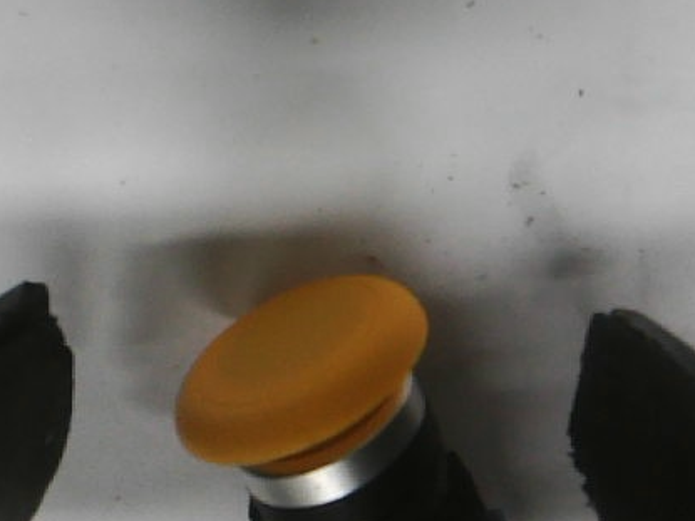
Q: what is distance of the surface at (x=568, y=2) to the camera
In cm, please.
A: 13
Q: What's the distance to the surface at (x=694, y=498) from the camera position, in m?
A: 0.09
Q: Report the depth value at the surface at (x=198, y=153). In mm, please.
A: 128
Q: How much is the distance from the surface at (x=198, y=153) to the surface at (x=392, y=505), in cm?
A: 6
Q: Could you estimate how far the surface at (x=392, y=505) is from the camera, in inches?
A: 5
